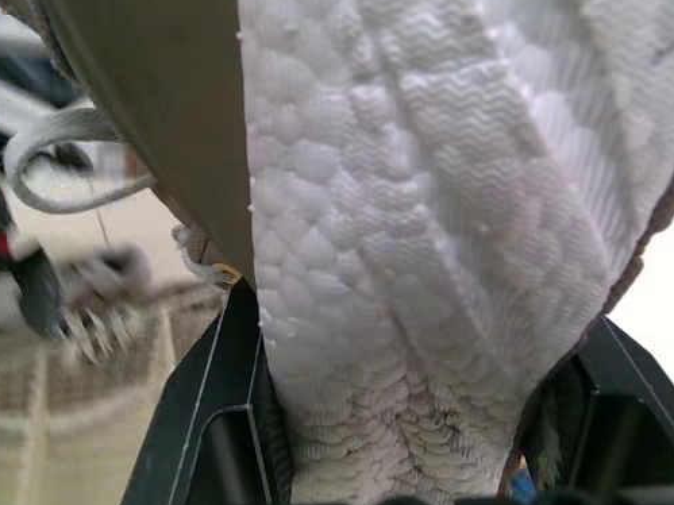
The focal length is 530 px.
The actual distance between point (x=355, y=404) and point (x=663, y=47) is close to 2.2 inches.
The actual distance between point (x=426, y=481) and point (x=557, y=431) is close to 0.8 inches.
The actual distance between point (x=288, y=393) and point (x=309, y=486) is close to 0.7 inches.
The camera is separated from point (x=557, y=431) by 2.6 inches.
